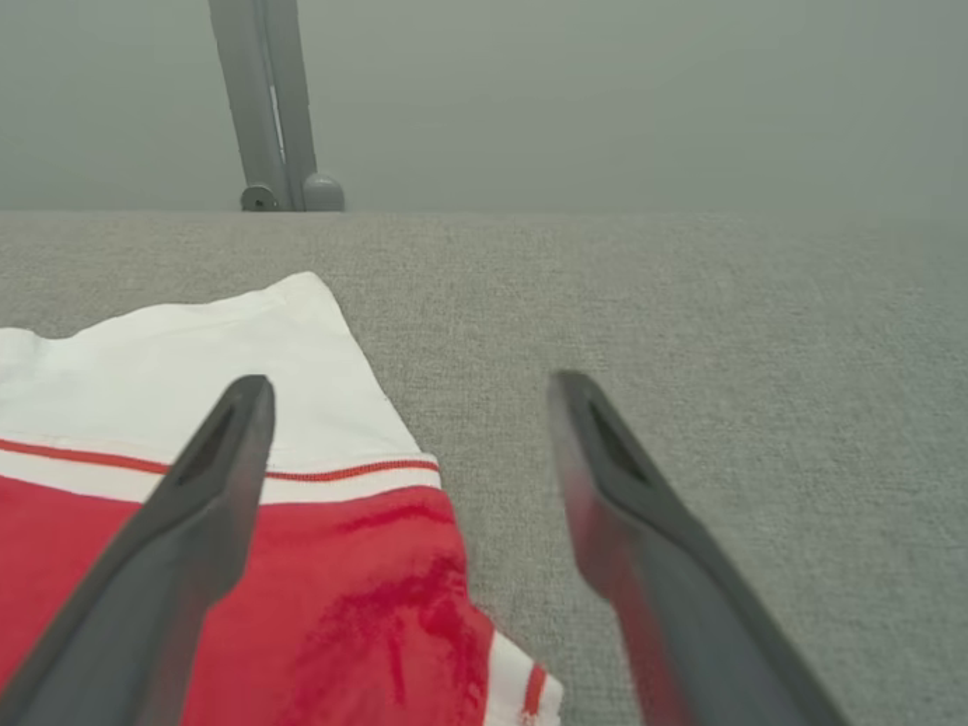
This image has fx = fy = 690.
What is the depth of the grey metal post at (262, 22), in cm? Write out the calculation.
True span ≈ 7.1 cm
Endpoints: (213, 32), (297, 16)
Span in the image = √((297 - 213)² + (32 - 16)²) = 86 px
Depth = focal length · true span / span in the image = 690 · 7.1 / 86 = 57.0 cm
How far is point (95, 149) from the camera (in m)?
0.646
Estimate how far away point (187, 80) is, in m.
0.598
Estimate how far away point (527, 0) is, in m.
0.529
